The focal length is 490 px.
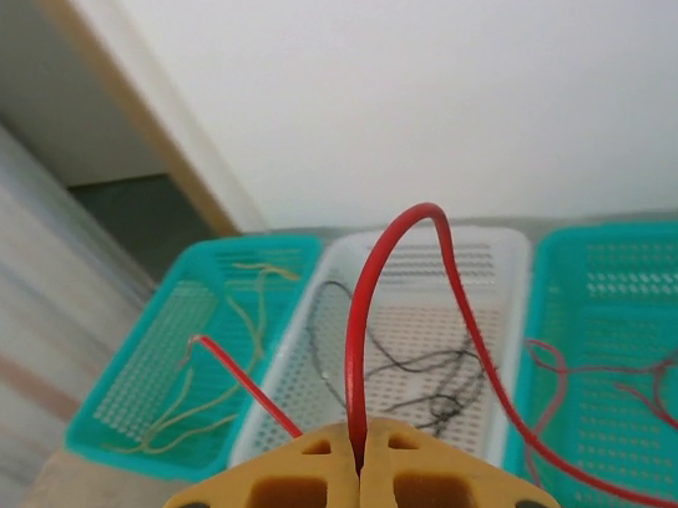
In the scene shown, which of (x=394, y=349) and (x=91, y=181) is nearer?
(x=394, y=349)

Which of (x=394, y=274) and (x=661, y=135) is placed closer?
(x=661, y=135)

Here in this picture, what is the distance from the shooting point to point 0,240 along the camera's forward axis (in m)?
0.776

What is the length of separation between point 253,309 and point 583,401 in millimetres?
497

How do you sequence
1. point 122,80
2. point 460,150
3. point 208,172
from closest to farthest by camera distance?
point 460,150 < point 122,80 < point 208,172

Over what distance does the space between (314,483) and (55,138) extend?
3868 millimetres

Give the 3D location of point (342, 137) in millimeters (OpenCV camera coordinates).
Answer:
(5, -150, 638)

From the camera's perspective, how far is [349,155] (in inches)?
25.85

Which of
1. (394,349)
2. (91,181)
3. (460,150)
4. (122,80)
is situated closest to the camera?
(460,150)

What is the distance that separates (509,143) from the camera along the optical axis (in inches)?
21.84

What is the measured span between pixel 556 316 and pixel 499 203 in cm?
16.7

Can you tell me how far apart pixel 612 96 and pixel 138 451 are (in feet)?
2.333

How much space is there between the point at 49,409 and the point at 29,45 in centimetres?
266.7

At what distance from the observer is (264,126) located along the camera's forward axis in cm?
67.3

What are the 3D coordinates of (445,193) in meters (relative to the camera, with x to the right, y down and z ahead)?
(0.141, -0.080, 0.647)

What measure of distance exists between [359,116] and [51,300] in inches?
24.25

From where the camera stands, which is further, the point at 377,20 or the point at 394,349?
the point at 394,349

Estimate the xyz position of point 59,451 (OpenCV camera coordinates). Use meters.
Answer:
(-0.429, 0.304, 0.758)

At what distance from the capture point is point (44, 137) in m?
3.379

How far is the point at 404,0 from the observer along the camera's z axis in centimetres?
47.9

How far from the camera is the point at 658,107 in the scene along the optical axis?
1.537 ft

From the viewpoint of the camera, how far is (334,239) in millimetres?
810

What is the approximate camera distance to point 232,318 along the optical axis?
0.802 metres
